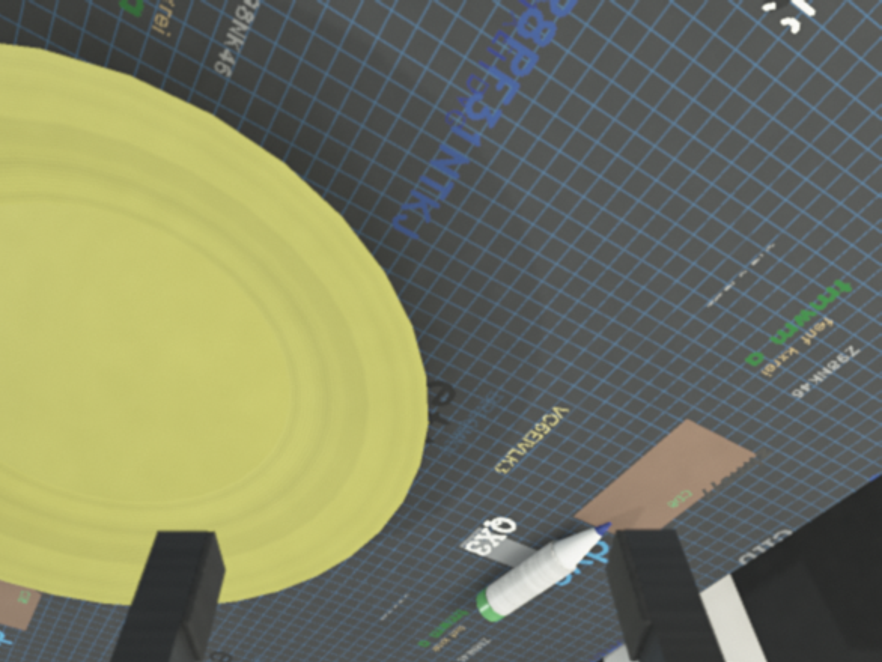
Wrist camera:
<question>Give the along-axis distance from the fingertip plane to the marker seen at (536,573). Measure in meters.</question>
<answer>Roughly 0.124 m</answer>
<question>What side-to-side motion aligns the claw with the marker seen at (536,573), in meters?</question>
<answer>Right: 0.061 m</answer>
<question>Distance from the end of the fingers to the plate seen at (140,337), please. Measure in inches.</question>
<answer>Roughly 6.9 in</answer>
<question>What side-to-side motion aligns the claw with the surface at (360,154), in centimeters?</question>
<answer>Left: 1.6 cm</answer>
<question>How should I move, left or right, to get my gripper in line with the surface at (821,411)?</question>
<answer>Right</answer>
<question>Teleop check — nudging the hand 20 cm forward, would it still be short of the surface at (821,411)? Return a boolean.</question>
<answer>False</answer>
